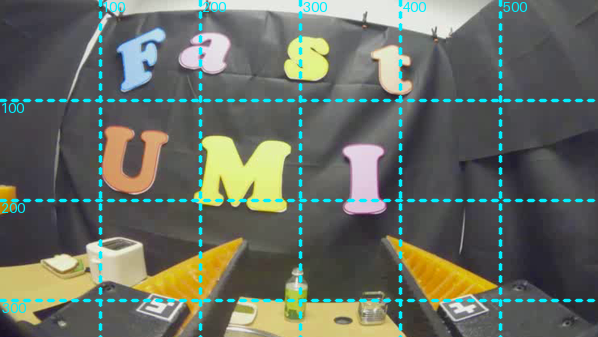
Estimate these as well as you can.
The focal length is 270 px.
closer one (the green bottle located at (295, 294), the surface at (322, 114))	the green bottle located at (295, 294)
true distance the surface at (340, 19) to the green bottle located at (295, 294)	132.5 centimeters
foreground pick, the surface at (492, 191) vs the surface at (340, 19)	the surface at (492, 191)
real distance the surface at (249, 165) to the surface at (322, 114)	36.9 centimeters
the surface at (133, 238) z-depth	86.0 centimeters
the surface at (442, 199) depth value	95.3 centimeters
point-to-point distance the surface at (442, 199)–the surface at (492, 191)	23.0 centimeters
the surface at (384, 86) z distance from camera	104.1 centimeters
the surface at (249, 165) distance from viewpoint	97.2 centimeters
